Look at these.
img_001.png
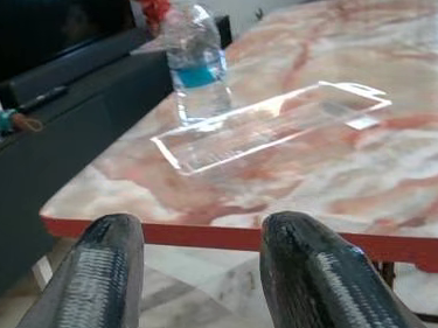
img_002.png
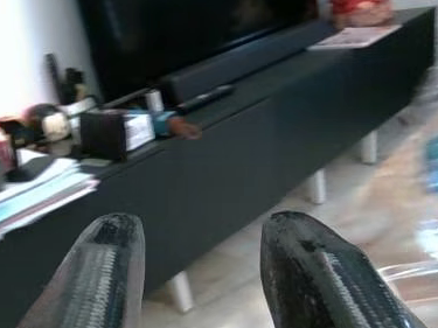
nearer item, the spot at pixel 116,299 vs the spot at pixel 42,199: The spot at pixel 116,299
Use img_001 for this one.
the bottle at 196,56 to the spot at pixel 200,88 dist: 30 mm
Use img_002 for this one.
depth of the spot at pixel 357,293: 66 mm
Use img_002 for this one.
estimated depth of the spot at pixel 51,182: 838 mm
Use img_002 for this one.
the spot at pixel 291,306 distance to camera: 80 mm
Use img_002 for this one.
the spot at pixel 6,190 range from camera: 805 mm
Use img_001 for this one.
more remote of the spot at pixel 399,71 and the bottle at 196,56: The spot at pixel 399,71
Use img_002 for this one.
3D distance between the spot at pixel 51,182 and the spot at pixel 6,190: 82 mm
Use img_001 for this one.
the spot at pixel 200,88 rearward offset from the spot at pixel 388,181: 127 mm
